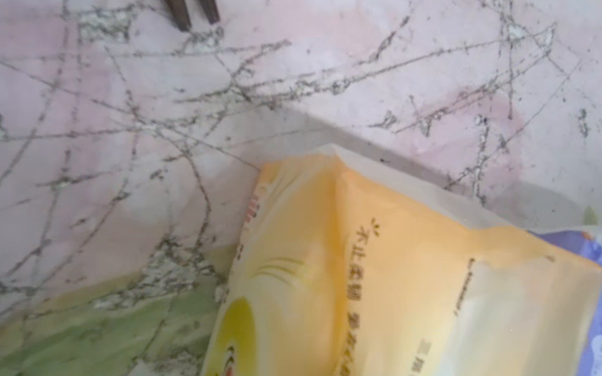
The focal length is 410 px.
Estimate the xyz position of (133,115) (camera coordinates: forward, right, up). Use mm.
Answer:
(111, -44, 18)

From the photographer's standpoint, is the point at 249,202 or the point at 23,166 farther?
the point at 249,202

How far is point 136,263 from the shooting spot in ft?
0.353

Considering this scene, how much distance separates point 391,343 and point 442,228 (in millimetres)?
28

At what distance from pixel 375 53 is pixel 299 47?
3.1 centimetres

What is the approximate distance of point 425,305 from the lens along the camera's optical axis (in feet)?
0.299

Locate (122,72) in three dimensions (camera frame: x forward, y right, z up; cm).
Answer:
(11.0, -4.7, 2.8)

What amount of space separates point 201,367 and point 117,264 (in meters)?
0.036

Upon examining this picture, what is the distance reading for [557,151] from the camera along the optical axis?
0.666ft

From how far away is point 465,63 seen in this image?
17.5cm

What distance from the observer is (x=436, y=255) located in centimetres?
9.4

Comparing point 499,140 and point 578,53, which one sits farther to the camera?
point 578,53

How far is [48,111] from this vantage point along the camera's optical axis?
10.1cm

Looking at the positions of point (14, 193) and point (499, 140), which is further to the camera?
point (499, 140)

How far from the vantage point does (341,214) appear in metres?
0.088

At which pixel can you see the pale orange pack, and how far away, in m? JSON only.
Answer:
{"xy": [384, 320], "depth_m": 0.087}

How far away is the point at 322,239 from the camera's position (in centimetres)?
8.8

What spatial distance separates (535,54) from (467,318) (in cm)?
15.0
